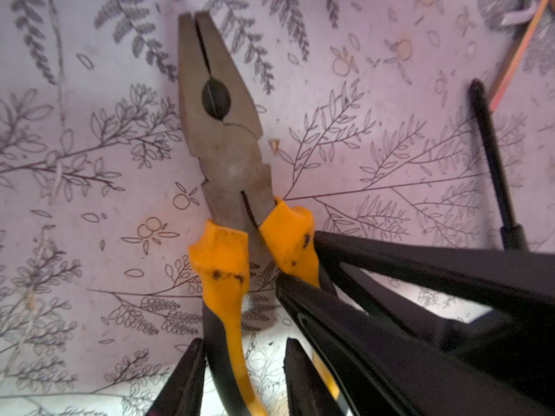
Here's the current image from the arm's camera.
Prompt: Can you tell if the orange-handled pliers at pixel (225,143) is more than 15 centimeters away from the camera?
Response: No

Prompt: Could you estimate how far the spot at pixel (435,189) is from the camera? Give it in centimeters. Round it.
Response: About 14 centimeters

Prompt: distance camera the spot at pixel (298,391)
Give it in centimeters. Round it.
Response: About 7 centimeters

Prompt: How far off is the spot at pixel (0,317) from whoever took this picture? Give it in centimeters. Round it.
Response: About 6 centimeters

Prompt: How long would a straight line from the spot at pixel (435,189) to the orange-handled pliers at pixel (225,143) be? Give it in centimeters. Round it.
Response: About 12 centimeters

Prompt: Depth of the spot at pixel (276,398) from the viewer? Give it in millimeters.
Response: About 114 millimeters

